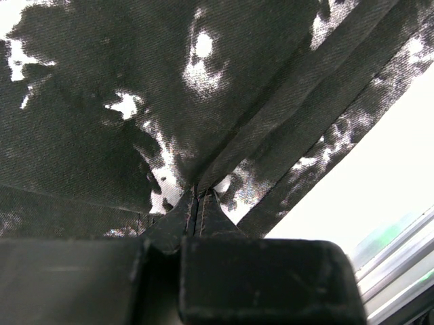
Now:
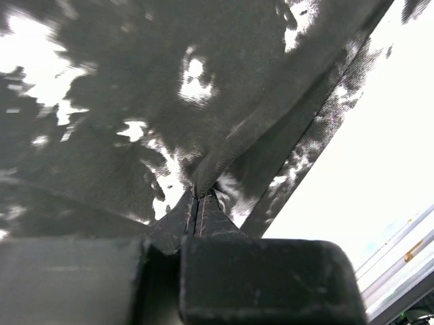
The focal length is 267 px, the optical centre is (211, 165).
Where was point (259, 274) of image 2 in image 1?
on the gripper
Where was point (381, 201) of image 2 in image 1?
out of view
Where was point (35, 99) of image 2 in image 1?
out of view
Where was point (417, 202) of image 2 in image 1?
out of view
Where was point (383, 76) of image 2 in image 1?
out of view
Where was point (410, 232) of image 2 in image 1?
out of view
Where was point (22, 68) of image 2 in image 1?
out of view
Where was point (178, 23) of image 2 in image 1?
out of view
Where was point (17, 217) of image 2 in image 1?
out of view
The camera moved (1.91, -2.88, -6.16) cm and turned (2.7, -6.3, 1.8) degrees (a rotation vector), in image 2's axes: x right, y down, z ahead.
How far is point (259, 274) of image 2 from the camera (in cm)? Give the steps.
Same point in image 1: it moves with the camera, so can't triangulate
Estimated depth ≈ 3.1 cm
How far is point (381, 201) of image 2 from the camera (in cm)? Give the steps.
Same point in image 1: out of view, so can't triangulate
Estimated depth ≈ 18.0 cm
